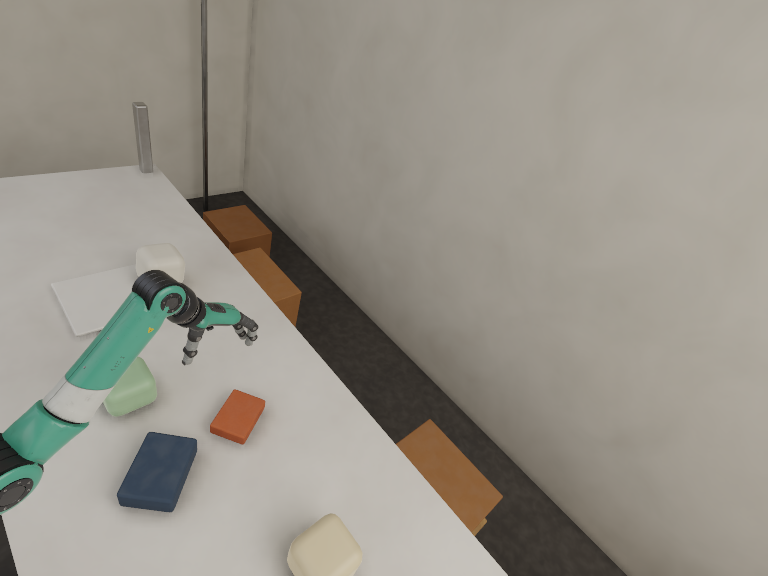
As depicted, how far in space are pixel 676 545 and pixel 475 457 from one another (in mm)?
876

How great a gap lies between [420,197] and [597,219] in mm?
876

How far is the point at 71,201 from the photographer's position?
5.603 ft

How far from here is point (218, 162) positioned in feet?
10.679

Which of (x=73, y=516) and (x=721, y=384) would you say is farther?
(x=721, y=384)

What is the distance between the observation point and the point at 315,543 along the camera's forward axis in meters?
0.907

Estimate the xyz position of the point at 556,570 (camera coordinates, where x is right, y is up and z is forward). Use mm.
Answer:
(763, -1249, 1873)

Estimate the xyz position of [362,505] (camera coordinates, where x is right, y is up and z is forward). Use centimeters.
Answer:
(-5.6, -56.5, 110.0)

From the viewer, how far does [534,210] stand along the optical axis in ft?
5.752

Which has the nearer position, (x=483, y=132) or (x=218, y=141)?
(x=483, y=132)

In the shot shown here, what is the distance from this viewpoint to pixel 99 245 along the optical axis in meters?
1.563

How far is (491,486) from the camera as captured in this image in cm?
154.5

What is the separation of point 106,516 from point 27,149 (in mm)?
2418

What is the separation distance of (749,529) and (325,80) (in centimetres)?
279.2

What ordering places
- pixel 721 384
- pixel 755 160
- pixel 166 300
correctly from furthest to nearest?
pixel 721 384 → pixel 755 160 → pixel 166 300

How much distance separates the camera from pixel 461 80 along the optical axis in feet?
5.978

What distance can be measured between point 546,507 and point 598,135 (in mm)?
1727

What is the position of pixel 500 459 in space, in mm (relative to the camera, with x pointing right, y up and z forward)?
(613, -902, 2230)

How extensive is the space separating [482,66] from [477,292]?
0.996m

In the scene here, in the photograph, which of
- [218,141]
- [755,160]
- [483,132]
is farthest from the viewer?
[218,141]

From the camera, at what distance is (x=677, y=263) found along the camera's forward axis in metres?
1.439

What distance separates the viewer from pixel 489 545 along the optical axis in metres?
1.881
